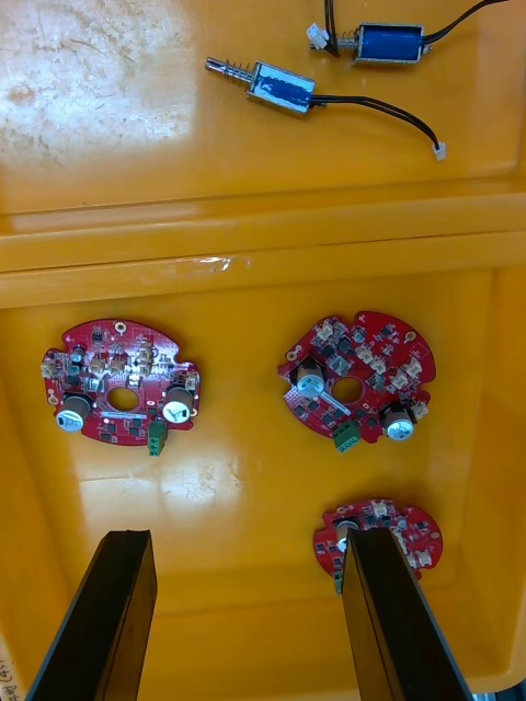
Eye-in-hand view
1. To slide the red circuit board at (377, 352) away from the centre of the photo, which side of it should I push, left or right?
left
2. Is the capacitor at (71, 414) more or less of a hazard to an arm working on the left side of the view than to one on the right?
more
